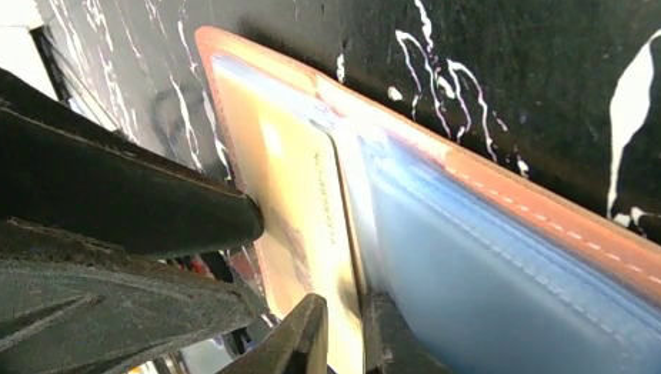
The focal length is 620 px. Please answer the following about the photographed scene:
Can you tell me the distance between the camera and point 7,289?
0.14 m

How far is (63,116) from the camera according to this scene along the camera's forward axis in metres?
0.17

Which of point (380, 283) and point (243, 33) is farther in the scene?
point (243, 33)

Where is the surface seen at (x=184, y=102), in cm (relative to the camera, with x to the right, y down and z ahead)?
(-5.5, -3.2, 24.4)

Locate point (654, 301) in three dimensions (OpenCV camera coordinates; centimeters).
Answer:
(4.0, 1.4, 7.2)

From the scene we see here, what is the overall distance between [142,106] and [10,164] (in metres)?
0.16

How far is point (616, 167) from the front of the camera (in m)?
0.07

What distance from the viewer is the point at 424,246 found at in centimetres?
11.1

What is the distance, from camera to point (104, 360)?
0.513ft

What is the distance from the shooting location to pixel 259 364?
96 millimetres

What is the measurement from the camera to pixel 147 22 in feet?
0.80

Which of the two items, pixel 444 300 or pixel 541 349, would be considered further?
pixel 444 300

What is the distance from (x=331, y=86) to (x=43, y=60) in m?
0.59

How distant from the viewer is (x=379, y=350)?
0.10 meters

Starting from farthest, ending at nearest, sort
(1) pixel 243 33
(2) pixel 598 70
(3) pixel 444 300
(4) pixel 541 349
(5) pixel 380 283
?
(1) pixel 243 33 > (5) pixel 380 283 > (3) pixel 444 300 > (4) pixel 541 349 > (2) pixel 598 70

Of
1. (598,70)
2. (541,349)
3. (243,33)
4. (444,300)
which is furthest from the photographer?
(243,33)

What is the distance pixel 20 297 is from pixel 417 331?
0.287 feet

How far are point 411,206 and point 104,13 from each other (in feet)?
0.81

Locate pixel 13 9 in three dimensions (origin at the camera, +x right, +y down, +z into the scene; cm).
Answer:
(-28.9, -16.2, 59.9)

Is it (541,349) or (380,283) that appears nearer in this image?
(541,349)

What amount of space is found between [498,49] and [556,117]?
0.01 m

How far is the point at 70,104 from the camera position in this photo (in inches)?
25.49

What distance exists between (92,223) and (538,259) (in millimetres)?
136
